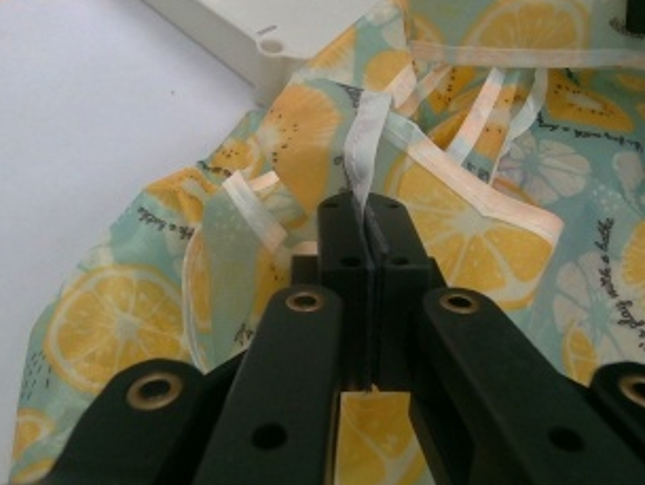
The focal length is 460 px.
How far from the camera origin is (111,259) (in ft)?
0.611

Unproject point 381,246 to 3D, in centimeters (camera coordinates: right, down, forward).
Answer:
(1.2, 0.1, 9.1)

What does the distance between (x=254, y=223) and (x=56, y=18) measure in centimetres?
24.5

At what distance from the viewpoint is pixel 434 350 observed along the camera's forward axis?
0.233 ft

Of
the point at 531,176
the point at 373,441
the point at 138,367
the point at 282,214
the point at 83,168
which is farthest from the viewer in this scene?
the point at 83,168

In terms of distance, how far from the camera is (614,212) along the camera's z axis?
0.525 ft

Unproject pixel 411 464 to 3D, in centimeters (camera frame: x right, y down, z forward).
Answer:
(2.4, 5.9, 12.2)

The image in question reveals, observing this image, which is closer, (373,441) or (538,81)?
(373,441)

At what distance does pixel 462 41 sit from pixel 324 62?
5.5 centimetres

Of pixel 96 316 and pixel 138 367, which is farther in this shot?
pixel 96 316

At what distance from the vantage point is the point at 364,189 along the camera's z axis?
4.72 inches

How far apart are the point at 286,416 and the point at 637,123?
0.691ft

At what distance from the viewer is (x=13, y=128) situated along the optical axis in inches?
9.40

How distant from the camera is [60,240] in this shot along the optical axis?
0.689 feet

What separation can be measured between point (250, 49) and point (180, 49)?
60 millimetres

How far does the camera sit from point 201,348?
0.165 m

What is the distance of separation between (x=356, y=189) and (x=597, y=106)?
0.453 feet

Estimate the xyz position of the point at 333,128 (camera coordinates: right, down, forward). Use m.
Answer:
(0.003, -0.034, 0.136)

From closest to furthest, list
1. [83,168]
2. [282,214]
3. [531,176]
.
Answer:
[282,214]
[531,176]
[83,168]

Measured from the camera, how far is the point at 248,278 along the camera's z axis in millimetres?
157

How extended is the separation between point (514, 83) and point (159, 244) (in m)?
0.158

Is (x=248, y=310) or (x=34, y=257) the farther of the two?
(x=34, y=257)

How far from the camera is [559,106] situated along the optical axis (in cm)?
19.3
